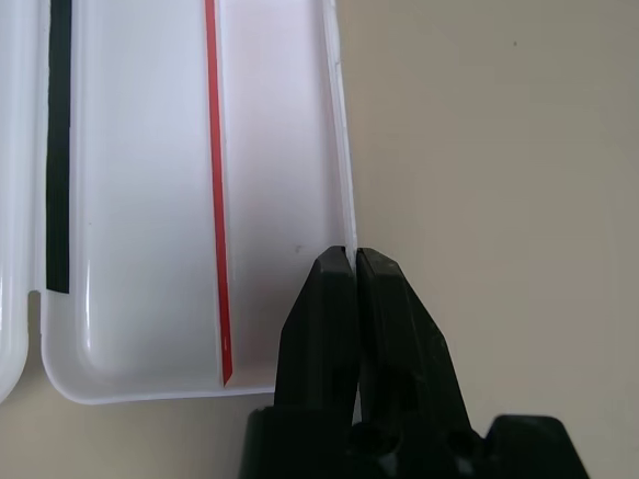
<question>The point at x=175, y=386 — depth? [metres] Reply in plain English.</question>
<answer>About 0.115 m from the camera.</answer>
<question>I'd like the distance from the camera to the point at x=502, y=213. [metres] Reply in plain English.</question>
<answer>Depth: 0.129 m.</answer>
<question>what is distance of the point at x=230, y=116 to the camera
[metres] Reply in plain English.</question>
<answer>I'd say 0.134 m.</answer>
